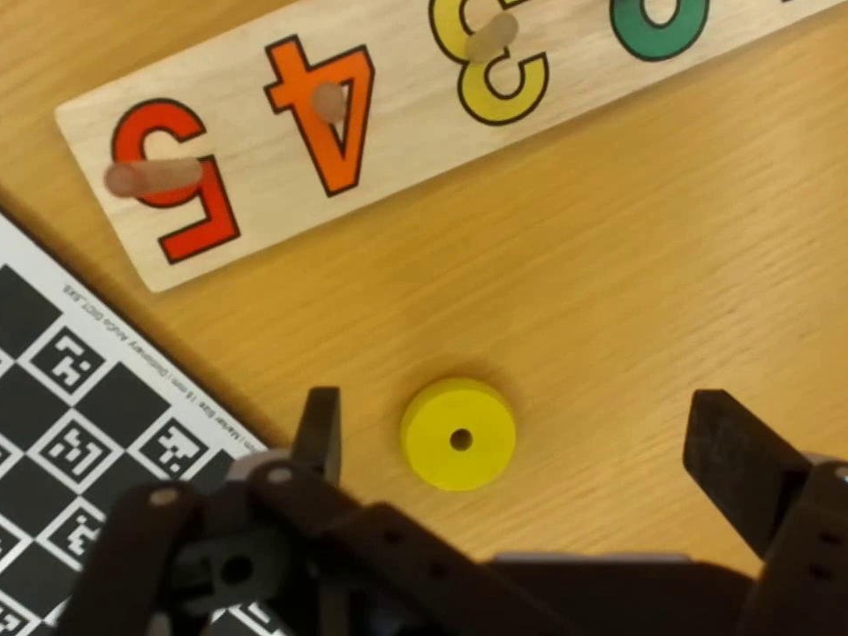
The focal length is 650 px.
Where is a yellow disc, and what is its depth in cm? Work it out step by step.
Pixel: (459, 429)
Edge pixels: (401, 434), (515, 434)
Apparent size = 515 - 401 = 114 px
True size: about 3.6 cm
Depth = focal length * true size / apparent size = 650 * 3.6 / 114 = 20.5 cm
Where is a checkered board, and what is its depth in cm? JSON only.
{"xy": [12, 409], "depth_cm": 18.8}
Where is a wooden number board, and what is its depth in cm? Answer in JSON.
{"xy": [216, 104], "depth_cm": 16.7}
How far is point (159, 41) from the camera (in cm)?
17.0
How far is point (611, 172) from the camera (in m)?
0.189
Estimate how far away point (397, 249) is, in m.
0.191
